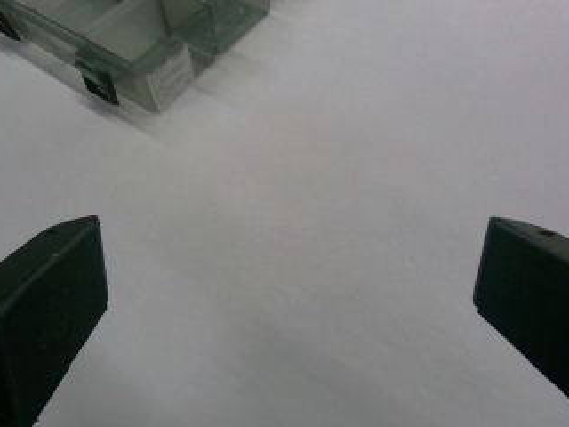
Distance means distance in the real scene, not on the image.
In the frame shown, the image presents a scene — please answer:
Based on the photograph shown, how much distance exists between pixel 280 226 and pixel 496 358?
4.43 inches

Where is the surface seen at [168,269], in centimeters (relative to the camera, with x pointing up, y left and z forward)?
(-2.8, 5.9, 19.1)

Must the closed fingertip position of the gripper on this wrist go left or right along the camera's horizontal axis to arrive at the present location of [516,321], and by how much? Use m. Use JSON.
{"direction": "right", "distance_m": 0.050}

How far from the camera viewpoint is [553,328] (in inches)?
3.09

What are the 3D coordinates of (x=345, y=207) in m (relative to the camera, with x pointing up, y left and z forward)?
(0.003, -0.032, 0.208)

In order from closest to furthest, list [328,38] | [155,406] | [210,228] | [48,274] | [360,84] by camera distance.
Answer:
[48,274] → [155,406] → [210,228] → [360,84] → [328,38]

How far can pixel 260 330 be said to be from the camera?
177 mm

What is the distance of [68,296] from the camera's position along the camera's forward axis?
7.2 centimetres

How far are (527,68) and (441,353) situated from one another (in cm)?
19.3

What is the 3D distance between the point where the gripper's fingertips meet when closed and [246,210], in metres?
0.10

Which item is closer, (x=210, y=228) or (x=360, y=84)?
(x=210, y=228)

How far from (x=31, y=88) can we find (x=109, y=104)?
6.5 cm

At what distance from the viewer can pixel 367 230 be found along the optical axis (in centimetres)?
20.2

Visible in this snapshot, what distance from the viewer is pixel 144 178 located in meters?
0.22

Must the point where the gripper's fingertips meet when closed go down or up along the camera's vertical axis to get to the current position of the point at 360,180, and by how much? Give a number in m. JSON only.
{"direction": "up", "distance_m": 0.027}

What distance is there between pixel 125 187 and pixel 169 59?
79 mm

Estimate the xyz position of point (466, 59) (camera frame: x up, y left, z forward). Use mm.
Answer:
(100, -118, 261)

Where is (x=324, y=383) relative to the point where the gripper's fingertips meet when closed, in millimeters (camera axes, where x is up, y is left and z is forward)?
(-65, -18, 55)

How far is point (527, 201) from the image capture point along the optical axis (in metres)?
0.21

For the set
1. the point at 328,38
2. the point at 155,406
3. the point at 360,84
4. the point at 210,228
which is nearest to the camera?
the point at 155,406

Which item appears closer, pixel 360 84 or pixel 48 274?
pixel 48 274

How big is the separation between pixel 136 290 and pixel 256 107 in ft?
0.43

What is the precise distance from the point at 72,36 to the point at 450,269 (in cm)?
24.6

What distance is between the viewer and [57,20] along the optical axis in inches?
9.65

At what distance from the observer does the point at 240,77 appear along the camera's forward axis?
256 millimetres

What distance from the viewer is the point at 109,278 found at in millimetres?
187

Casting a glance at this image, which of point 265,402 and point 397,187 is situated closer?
point 265,402
